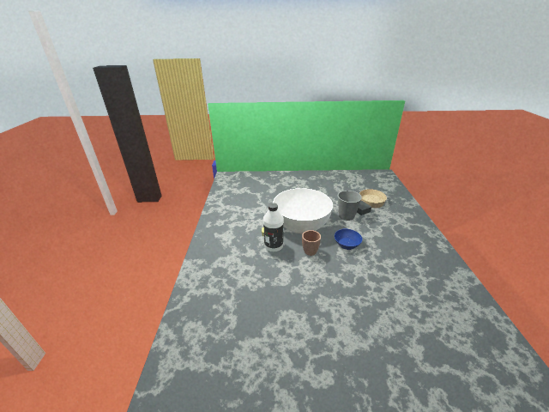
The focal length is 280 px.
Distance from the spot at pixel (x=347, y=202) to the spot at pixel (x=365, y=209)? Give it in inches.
Roughly 4.9 inches.
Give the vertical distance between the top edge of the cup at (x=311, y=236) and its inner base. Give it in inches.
Roughly 2.3 inches.
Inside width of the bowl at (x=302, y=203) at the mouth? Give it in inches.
Roughly 8.4 inches.
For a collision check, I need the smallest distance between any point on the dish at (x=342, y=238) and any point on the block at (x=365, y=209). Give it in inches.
Roughly 5.9 inches.
